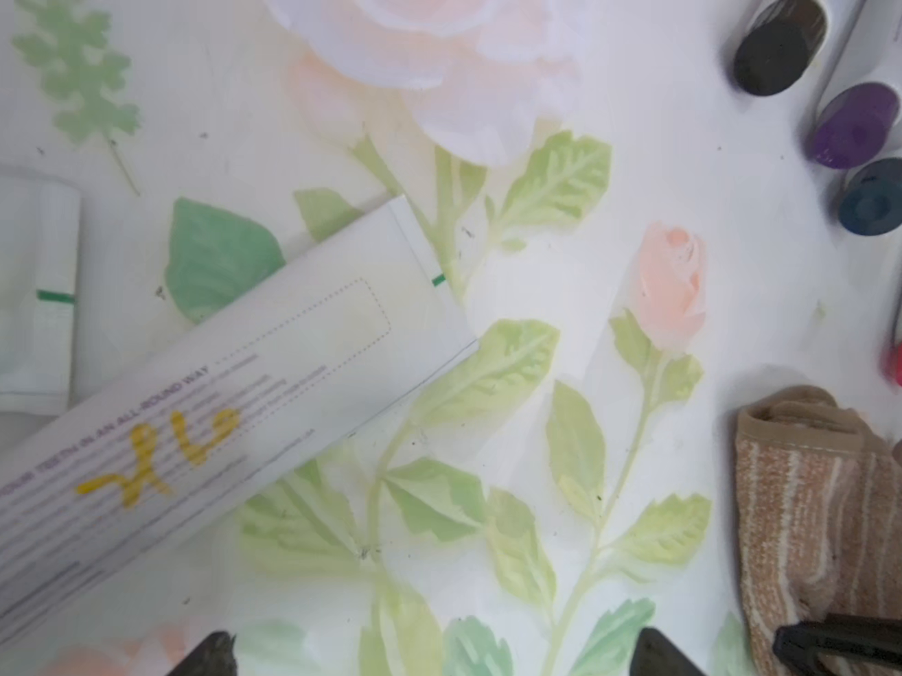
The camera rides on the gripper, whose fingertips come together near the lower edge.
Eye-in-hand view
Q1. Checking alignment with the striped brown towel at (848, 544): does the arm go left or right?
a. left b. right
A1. b

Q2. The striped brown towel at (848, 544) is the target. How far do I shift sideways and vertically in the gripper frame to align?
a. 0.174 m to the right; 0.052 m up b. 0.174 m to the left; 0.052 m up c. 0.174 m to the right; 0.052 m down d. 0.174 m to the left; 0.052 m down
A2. c

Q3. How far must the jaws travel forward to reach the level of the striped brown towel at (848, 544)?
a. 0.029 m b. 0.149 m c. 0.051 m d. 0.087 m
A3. d

